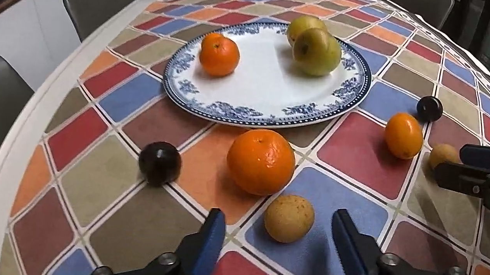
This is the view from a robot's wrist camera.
the small yellow fruit located at (x=288, y=217) - width: 2.7 centimetres
spatial distance the dark round fruit located at (x=159, y=158) to the blue-and-white plate located at (x=266, y=92): 11.5 centimetres
